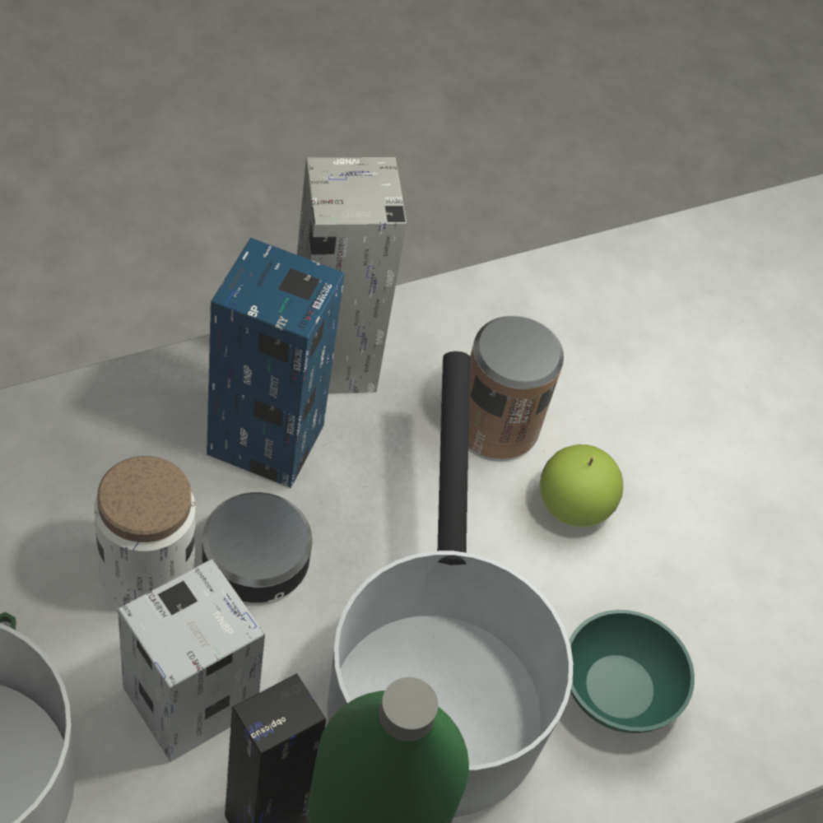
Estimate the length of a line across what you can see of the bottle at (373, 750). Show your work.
Real size ~ 8.5 cm
Edges: (318, 750), (467, 750)
Size in pixels = 467 - 318 = 149 px
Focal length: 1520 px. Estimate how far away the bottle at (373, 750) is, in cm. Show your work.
Depth = focal length * real size / size in pixels = 1520 * 8.5 / 149 = 86.7 cm
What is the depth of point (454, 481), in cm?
114.5
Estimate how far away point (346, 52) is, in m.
2.52
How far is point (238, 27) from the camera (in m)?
2.52
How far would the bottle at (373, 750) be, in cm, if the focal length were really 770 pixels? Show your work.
Depth = focal length * real size / size in pixels = 770 * 8.5 / 149 = 43.9 cm
